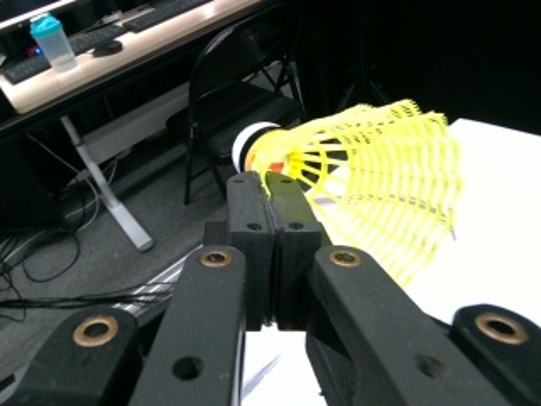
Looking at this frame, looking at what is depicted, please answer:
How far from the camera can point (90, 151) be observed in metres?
1.52

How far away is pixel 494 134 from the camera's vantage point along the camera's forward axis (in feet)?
2.10

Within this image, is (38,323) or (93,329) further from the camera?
(38,323)

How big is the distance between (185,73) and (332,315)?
1887 mm

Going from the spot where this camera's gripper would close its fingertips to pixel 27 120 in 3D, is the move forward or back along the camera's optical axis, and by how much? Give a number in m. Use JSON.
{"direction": "forward", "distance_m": 0.713}

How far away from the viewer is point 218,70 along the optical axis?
1.03 meters

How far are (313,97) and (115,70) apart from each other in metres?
0.87

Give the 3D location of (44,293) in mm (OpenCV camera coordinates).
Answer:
(-917, 368, 1396)

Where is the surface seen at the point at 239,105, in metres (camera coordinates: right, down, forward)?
(-0.120, -0.365, 1.368)

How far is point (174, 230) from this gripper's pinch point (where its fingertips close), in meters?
1.49

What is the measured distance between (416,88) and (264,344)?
1.37m

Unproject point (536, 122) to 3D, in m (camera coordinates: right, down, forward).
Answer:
(0.825, -0.251, 1.224)

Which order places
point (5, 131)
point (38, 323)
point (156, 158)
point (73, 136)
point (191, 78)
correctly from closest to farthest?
point (5, 131) < point (191, 78) < point (38, 323) < point (73, 136) < point (156, 158)

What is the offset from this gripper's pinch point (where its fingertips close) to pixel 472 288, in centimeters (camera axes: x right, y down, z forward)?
(22.7, 9.0, 32.3)

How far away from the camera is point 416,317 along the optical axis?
0.06 meters

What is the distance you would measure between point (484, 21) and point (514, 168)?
839mm

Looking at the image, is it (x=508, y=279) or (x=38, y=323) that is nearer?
(x=508, y=279)

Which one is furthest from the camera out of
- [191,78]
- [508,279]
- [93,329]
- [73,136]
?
[73,136]

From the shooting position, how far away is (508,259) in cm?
45.9

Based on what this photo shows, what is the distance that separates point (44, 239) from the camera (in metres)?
1.65

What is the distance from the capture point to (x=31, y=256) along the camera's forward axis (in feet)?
5.16

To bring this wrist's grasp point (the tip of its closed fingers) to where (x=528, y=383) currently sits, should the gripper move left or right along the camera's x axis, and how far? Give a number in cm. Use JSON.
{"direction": "right", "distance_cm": 3.6}

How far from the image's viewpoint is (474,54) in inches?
49.36

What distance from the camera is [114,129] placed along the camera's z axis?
5.121 ft

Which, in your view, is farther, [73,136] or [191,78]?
[73,136]

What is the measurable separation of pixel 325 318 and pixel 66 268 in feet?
5.49

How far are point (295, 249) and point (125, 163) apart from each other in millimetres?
2136
